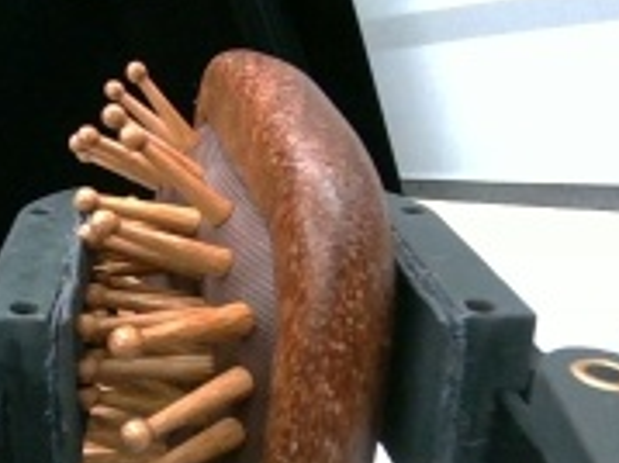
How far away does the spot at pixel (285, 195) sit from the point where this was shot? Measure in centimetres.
Approx. 8.5 centimetres
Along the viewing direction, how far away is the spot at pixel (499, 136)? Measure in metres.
Approx. 1.700 metres
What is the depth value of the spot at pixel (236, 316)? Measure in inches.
Approx. 3.5 inches
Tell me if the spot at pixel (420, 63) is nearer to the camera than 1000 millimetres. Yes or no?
No
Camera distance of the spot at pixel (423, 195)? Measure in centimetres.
Approx. 189.9 centimetres
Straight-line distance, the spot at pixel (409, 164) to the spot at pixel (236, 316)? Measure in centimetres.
Approx. 182.3 centimetres
